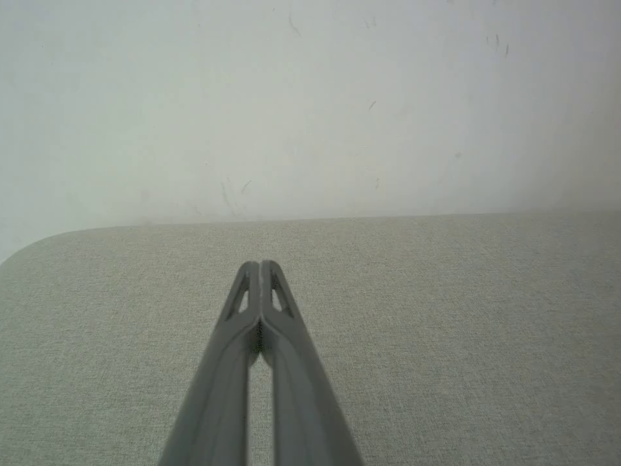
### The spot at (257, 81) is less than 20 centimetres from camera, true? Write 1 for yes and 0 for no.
0

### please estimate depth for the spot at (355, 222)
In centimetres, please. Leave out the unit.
40.5

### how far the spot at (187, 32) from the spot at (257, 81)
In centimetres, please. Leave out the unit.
11.5

